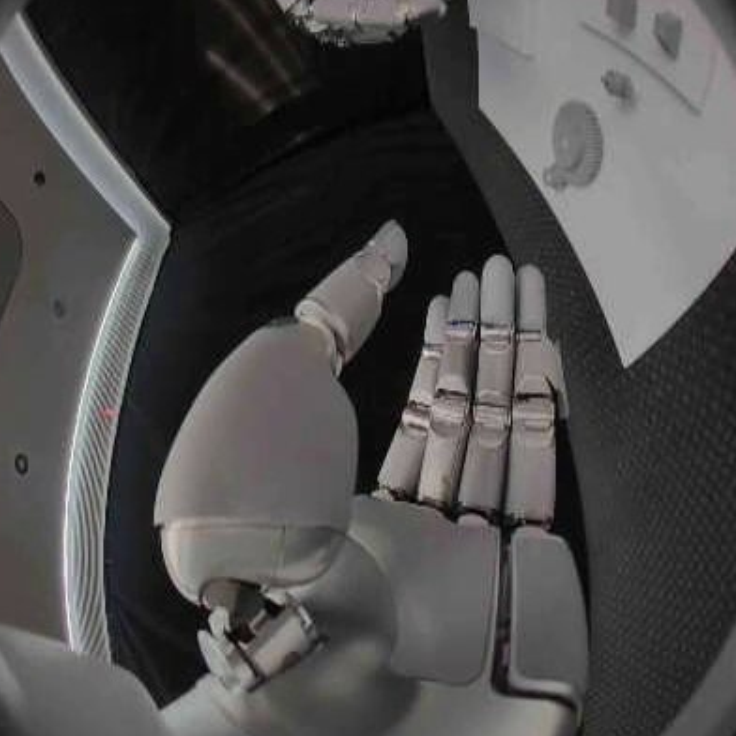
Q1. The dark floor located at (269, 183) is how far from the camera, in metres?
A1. 1.255 metres

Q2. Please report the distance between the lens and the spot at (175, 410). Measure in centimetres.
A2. 93.5 centimetres

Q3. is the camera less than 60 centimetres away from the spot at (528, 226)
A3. Yes

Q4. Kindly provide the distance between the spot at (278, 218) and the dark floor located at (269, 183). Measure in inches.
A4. 12.4 inches

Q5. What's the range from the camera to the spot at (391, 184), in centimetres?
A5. 104.4 centimetres

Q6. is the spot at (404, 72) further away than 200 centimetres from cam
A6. No

